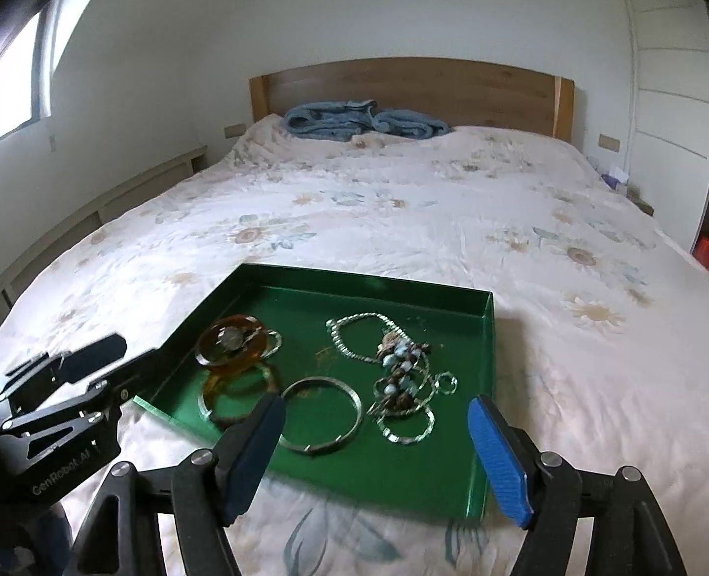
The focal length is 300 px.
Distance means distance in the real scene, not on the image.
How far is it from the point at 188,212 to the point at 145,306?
46.1 centimetres

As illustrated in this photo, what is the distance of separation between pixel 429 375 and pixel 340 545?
0.156 m

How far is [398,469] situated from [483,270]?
274 mm

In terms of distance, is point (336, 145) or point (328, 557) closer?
point (328, 557)

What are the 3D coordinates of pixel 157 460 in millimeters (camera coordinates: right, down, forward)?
(-169, 138, 184)

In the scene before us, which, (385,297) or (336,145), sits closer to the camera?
(385,297)

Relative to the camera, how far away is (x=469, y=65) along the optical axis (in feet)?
3.966

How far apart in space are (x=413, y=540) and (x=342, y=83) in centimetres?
182.6

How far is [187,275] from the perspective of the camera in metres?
0.424

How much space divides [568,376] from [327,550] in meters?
0.242

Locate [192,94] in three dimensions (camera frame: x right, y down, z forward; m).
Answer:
(-1.110, -1.327, 1.541)

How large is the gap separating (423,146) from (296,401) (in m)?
1.184

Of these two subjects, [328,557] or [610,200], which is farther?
[610,200]

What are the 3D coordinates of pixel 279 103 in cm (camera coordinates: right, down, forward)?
(-46.5, -110.8, 154.6)

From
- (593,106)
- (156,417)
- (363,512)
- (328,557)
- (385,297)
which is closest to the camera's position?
(328,557)

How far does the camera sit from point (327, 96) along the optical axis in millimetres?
1472

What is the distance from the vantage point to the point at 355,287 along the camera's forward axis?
1.096ft

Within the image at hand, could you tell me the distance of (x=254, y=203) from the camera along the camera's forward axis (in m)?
0.694

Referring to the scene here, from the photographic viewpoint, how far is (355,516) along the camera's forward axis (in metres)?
0.154

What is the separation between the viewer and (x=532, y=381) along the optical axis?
22.0 centimetres

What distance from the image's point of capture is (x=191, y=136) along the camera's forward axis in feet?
5.441

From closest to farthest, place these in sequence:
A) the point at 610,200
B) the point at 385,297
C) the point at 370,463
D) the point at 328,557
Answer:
the point at 328,557 → the point at 370,463 → the point at 385,297 → the point at 610,200

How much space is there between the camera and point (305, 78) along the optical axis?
4.726 feet
